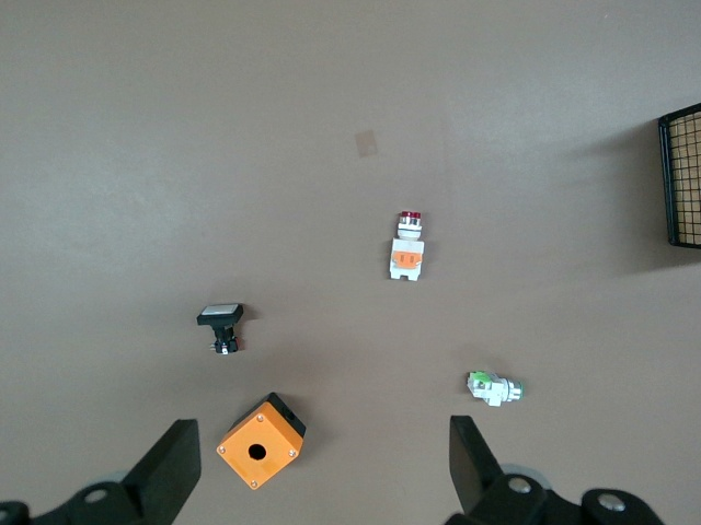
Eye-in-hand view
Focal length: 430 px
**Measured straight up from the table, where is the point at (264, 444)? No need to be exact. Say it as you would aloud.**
Seven centimetres.

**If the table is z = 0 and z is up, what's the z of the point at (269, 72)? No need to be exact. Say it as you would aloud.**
Zero centimetres.

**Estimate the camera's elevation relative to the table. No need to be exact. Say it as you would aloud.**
Fifty-three centimetres.

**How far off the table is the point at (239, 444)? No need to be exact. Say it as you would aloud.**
Seven centimetres.

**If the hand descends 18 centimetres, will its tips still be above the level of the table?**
Yes.

